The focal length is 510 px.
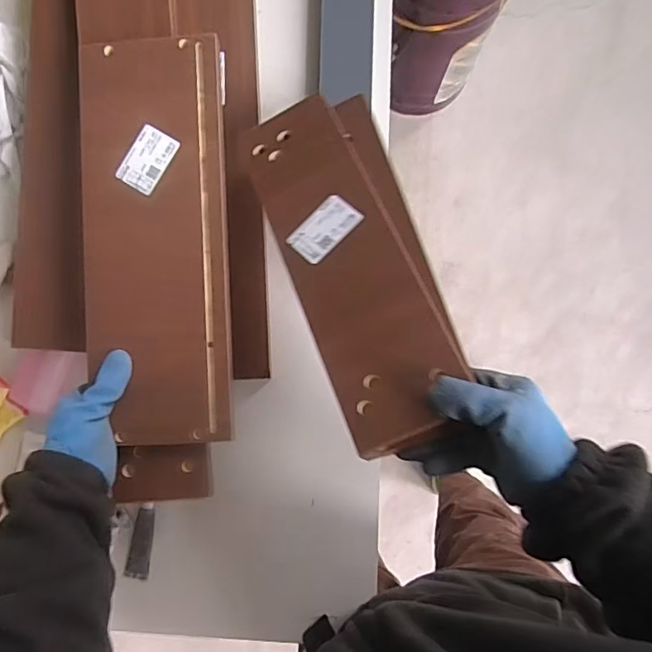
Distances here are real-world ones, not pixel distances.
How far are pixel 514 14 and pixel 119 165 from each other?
4.874 feet

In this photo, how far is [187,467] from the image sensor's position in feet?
1.577

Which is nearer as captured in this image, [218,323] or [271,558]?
[218,323]

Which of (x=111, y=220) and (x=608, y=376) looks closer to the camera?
(x=111, y=220)

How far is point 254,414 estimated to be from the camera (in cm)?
58.6

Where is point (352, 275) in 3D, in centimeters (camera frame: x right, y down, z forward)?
(2.1, -4.1, 44.2)

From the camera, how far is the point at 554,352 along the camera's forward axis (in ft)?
4.591

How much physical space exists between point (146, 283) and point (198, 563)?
0.329 metres

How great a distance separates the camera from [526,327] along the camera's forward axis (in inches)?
54.83

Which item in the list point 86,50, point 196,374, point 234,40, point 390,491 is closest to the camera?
point 196,374

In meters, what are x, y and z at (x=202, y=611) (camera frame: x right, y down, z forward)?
(-0.146, 0.336, 0.559)

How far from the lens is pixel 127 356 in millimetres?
475

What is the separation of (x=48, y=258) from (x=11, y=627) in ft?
1.221

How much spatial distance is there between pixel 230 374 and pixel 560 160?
1.400 meters

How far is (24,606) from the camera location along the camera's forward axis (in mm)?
333

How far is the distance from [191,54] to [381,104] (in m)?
0.218

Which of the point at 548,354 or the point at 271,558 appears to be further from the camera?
the point at 548,354

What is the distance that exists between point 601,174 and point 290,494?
1.368 meters

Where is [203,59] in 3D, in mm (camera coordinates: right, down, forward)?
(-124, -261, 523)

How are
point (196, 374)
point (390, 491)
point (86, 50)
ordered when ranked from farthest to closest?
point (390, 491) → point (86, 50) → point (196, 374)

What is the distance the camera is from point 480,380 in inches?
15.65

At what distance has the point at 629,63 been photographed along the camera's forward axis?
1515 mm

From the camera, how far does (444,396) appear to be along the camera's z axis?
36.5cm
